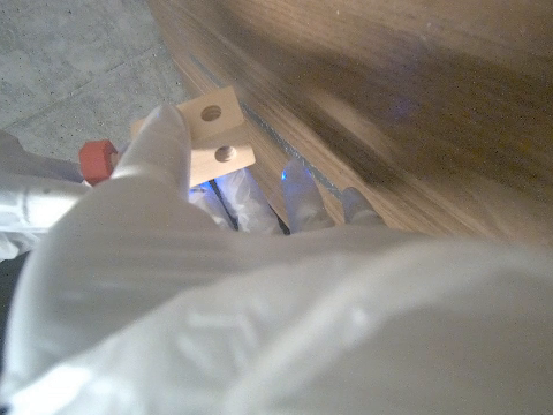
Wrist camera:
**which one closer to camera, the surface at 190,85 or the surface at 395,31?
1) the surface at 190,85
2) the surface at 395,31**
2

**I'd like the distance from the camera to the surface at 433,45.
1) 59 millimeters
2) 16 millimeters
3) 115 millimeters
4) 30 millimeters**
3

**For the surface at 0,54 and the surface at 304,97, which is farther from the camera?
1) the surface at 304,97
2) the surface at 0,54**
2

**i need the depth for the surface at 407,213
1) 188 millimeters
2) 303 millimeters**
1

